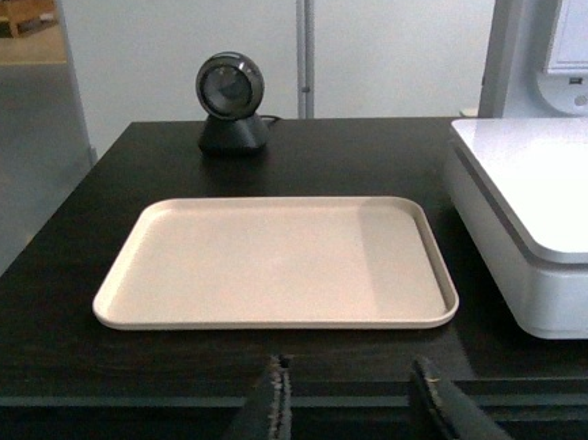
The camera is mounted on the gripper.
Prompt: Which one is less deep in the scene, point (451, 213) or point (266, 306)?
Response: point (266, 306)

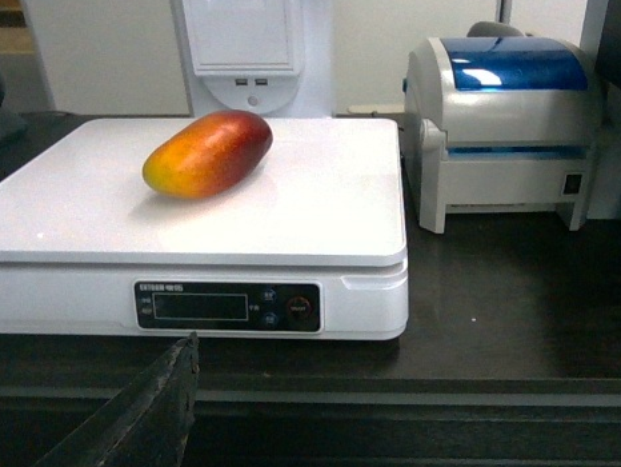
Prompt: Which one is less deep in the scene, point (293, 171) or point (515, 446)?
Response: point (515, 446)

